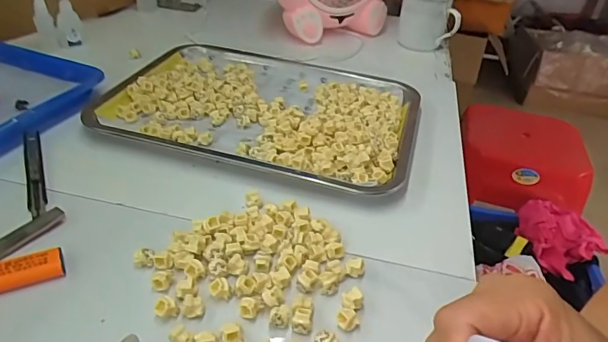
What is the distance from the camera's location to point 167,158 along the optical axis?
1.588 ft

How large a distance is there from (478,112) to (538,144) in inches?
6.71

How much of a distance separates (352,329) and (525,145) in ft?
3.389

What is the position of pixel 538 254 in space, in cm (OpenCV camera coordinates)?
(37.7, 13.4, 75.4)

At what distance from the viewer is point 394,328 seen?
0.342 metres

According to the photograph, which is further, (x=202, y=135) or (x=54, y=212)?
(x=202, y=135)

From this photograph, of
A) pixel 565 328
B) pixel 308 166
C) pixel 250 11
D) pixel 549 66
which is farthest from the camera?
pixel 549 66

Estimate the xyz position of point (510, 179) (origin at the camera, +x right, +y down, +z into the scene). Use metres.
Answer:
(0.497, 0.021, 1.131)

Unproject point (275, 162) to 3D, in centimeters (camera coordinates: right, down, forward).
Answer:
(-2.8, -0.8, 46.3)

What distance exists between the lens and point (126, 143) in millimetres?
487

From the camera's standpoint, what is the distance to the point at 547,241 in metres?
0.770

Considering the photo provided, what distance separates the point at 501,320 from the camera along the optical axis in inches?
7.38

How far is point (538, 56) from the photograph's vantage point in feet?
8.518

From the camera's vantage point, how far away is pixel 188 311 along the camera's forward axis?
330 millimetres

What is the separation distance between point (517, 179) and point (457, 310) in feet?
3.420

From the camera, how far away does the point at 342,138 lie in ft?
1.632

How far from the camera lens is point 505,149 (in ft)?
3.868

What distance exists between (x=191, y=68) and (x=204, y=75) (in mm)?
42

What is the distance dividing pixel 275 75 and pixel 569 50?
2293 mm

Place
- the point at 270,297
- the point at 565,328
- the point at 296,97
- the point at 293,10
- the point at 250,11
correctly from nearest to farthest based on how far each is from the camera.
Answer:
the point at 565,328 < the point at 270,297 < the point at 296,97 < the point at 293,10 < the point at 250,11

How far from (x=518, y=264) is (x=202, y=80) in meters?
0.515

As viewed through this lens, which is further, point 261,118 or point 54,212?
point 261,118

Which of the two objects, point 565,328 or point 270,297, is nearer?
point 565,328
